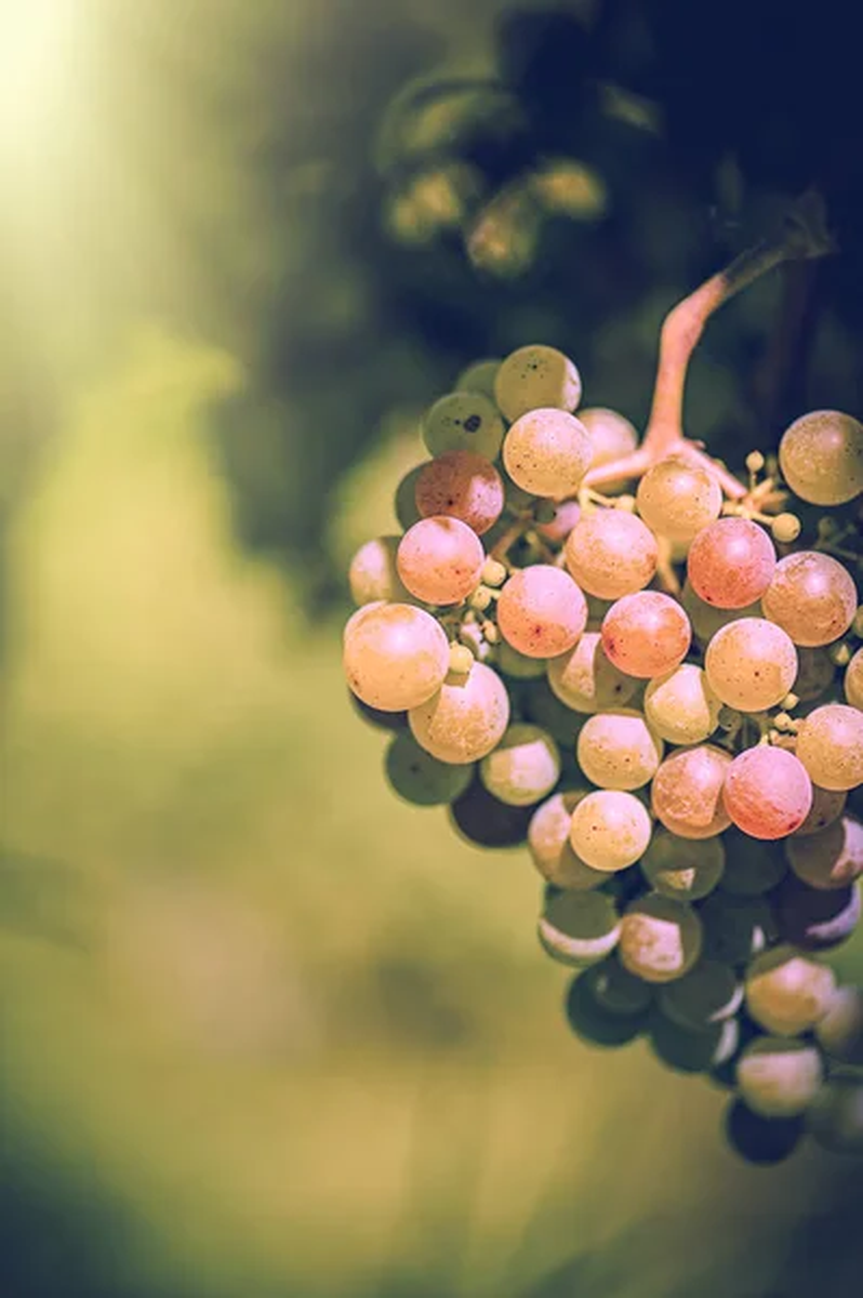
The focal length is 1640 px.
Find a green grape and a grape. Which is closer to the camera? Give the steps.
Green grape: pixel (422, 775), depth ≈ 26.0 cm
Grape: pixel (394, 656), depth ≈ 23.0 cm
Compare the depths: 23.0 < 26.0
Answer: grape
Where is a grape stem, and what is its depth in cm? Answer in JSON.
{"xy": [688, 336], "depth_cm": 24.0}
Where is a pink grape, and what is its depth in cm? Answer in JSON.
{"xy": [766, 792], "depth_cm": 22.6}
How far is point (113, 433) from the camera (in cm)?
34.4
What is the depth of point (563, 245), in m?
0.28
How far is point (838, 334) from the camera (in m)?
0.27
